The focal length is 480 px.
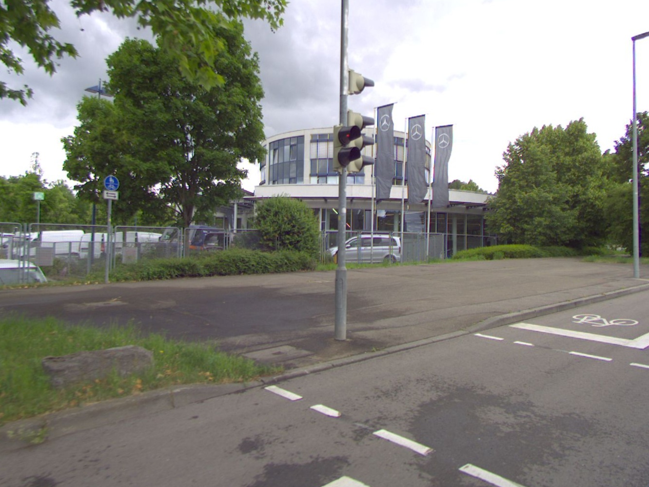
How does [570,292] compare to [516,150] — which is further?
[516,150]

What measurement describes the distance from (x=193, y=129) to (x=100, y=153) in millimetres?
3422

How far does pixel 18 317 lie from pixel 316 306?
5187 mm

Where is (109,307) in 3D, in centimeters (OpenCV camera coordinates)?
(-403, 115, 885)

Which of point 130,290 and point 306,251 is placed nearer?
point 130,290

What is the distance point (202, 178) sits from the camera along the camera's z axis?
19305 millimetres

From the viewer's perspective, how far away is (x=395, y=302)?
10.0 m

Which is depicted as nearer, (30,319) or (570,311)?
(30,319)

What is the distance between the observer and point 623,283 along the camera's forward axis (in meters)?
14.5

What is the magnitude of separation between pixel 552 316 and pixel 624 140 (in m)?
26.2

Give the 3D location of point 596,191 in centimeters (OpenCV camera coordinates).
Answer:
(2137, -401, 3984)

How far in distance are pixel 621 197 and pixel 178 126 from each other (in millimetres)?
32073

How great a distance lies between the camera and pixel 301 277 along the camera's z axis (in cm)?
1555

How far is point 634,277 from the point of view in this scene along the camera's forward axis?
1620 centimetres

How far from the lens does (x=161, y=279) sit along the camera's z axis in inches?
562

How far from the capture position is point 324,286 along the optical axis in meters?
12.8

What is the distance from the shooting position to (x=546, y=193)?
3546 centimetres

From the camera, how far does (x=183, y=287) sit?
12120 mm

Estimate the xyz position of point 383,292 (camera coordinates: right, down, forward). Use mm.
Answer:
(1381, 1113, 11600)

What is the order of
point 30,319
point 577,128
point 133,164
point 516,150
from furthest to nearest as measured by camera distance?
point 577,128 → point 516,150 → point 133,164 → point 30,319

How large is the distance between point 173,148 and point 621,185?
34.1 m

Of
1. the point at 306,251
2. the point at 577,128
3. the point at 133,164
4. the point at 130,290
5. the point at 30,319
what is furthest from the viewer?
the point at 577,128

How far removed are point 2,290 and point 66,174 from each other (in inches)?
531
